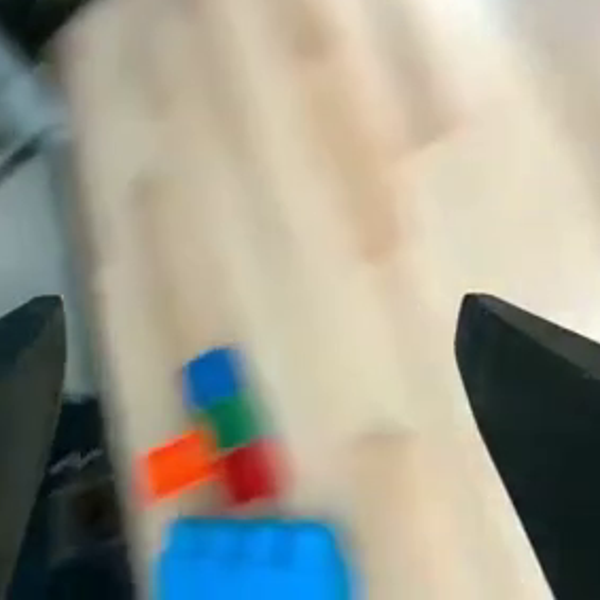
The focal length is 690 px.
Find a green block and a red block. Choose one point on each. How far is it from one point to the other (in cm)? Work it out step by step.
Green block: pixel (232, 422), depth ~ 42.5 cm
Red block: pixel (246, 463), depth ~ 41.3 cm
Offset across the image ~ 2.2 cm
Depth offset = 42.5 - 41.3 = 1.2 cm
Total distance = sqrt(offset across the image**2 + depth offset**2) = sqrt(2.2**2 + 1.2**2) = 2.5 cm
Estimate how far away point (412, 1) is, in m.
0.403
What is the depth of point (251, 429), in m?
0.428
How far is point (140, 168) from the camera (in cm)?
54.6
